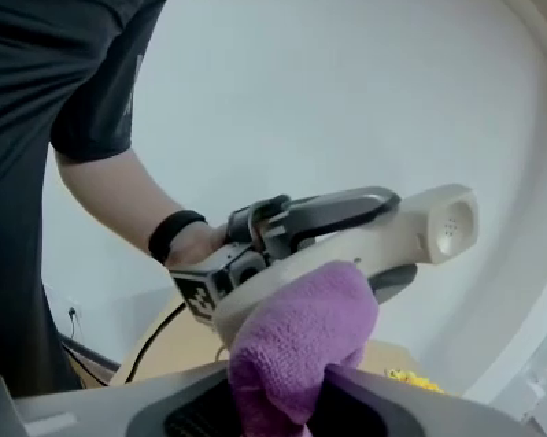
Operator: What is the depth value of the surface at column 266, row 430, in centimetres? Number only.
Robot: 6.6
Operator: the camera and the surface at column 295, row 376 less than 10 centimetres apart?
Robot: Yes
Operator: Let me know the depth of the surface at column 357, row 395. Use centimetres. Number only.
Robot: 5.4
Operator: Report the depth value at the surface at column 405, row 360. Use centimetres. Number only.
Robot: 63.1
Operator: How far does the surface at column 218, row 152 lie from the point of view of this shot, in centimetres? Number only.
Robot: 63.9
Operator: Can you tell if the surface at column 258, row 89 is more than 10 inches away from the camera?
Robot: Yes
